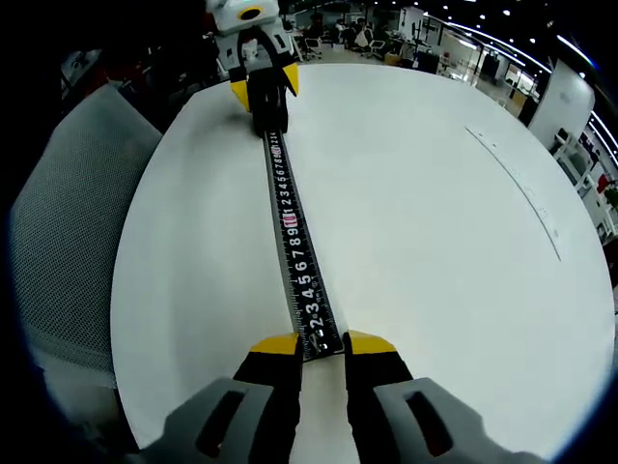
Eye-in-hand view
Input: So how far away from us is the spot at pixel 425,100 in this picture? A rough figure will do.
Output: about 33 cm
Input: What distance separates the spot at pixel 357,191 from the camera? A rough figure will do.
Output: about 19 cm
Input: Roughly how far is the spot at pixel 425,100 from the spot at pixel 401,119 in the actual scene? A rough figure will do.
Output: about 17 cm
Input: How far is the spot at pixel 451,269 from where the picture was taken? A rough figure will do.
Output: about 15 cm
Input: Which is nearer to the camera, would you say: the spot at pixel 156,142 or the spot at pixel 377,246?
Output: the spot at pixel 377,246
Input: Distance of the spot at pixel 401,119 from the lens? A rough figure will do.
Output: about 27 cm
